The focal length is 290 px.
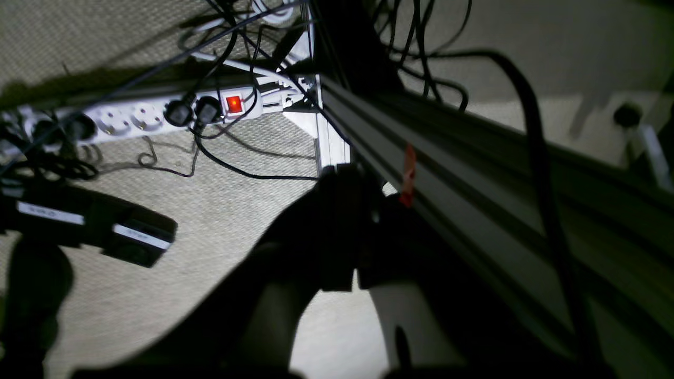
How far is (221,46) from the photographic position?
1.503 feet

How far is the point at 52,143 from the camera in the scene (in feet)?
1.460

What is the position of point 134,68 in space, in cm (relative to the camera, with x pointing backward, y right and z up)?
(-46.8, -34.5, 20.5)

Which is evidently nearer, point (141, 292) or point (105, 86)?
point (105, 86)

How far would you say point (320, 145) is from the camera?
1.940 feet

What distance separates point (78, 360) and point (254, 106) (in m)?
0.922

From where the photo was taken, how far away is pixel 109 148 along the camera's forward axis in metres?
0.531

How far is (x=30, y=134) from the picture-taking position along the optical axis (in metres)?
0.426

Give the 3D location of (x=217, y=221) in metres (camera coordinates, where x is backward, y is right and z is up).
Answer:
(-0.668, -0.293, -0.067)

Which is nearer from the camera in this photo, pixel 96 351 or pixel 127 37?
pixel 127 37

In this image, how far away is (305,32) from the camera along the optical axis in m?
0.451

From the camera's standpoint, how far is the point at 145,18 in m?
0.438

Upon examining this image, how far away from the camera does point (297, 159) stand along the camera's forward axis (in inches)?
25.06

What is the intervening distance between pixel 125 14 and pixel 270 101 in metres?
0.247

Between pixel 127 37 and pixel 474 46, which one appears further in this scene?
pixel 474 46

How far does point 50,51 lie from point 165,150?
213 millimetres

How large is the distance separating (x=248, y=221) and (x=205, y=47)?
0.381 metres
